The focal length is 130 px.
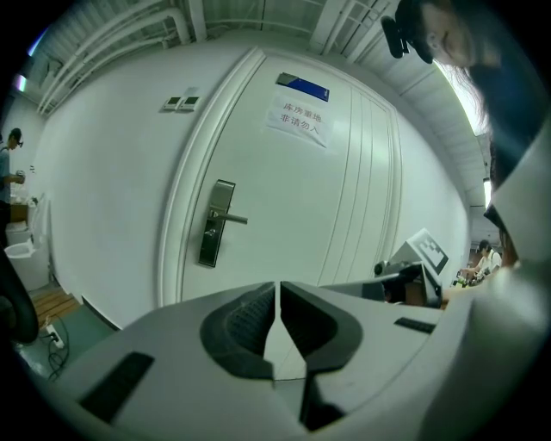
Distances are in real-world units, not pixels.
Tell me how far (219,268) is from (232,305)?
19.77 inches

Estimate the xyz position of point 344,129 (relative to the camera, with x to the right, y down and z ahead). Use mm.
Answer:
(359, -476, 556)

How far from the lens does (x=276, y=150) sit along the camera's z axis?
1.670ft

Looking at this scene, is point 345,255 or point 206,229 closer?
point 206,229

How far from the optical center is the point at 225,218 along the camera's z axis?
42.7 centimetres

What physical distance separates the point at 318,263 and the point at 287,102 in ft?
2.601

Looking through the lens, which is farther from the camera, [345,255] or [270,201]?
[345,255]

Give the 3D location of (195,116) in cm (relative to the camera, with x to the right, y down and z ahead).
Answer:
(-36.8, -47.3, 44.3)

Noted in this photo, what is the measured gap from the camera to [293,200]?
1.730ft

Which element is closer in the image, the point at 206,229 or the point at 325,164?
the point at 206,229

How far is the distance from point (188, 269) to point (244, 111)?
740mm

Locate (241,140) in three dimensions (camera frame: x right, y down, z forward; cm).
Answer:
(-14.7, -33.3, 48.6)

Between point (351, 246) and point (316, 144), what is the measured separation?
20.35 inches

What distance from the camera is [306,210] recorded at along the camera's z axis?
53.8 centimetres

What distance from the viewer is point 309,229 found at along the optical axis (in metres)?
0.543

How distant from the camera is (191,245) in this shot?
18.55 inches

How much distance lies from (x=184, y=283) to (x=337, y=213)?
0.761 meters

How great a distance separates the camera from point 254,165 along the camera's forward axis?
499 millimetres

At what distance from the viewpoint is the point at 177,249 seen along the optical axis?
0.457 metres

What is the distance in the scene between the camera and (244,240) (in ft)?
1.658

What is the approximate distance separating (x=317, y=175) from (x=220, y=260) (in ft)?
1.791
